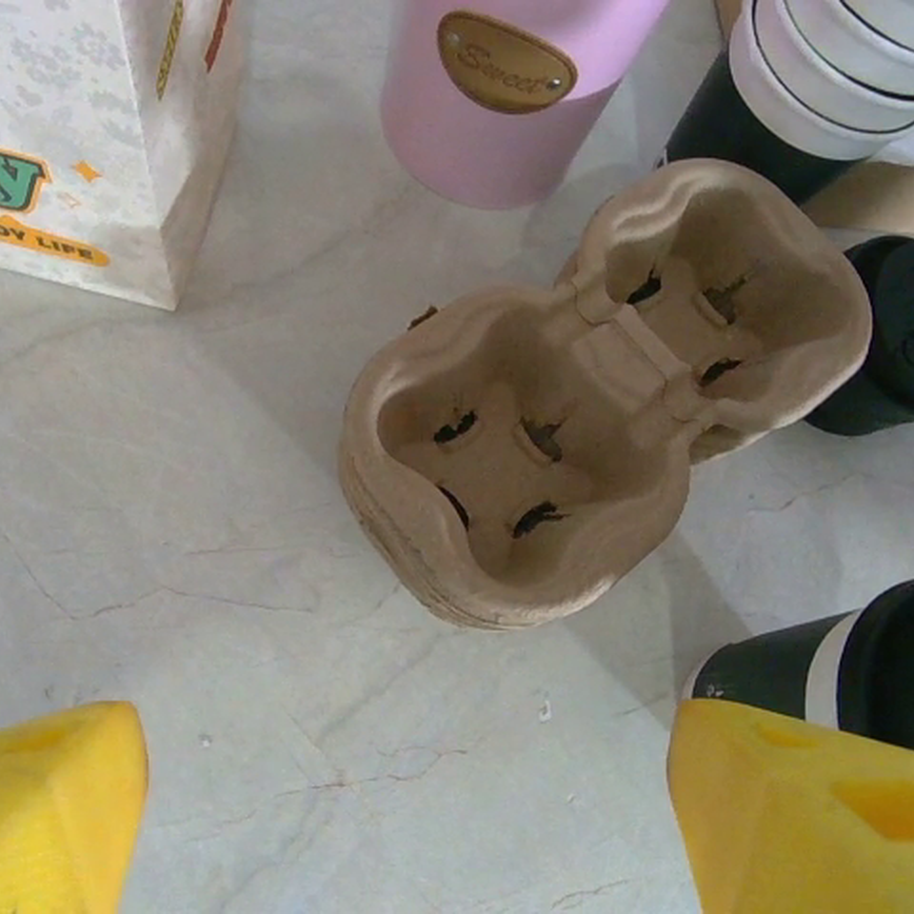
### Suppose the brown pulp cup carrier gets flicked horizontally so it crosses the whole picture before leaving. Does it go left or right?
left

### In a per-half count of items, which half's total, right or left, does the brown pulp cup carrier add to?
right

